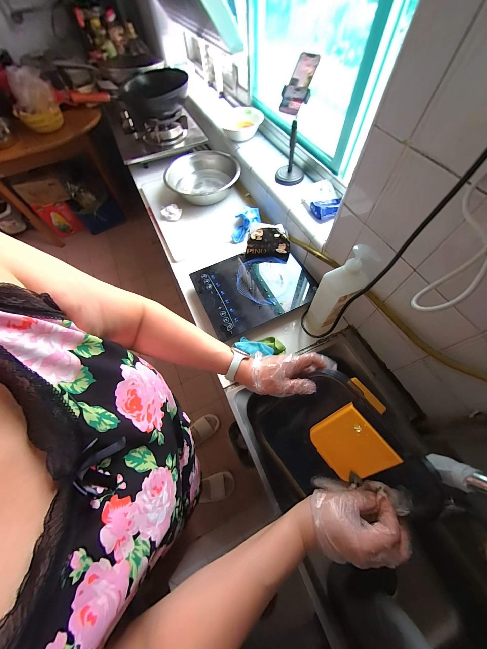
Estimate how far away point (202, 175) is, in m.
0.93
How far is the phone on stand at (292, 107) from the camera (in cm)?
74.1
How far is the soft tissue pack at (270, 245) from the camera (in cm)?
77.6
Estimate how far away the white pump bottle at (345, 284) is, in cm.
58.6
